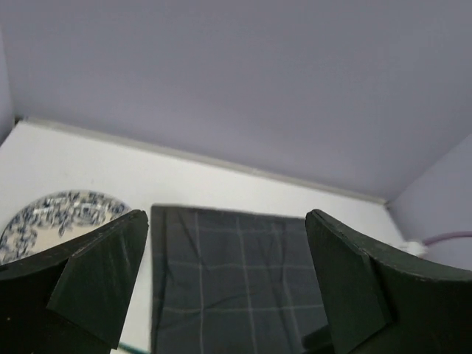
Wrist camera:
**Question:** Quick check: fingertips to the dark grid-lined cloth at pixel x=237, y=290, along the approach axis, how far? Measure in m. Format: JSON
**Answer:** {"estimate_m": 0.103}

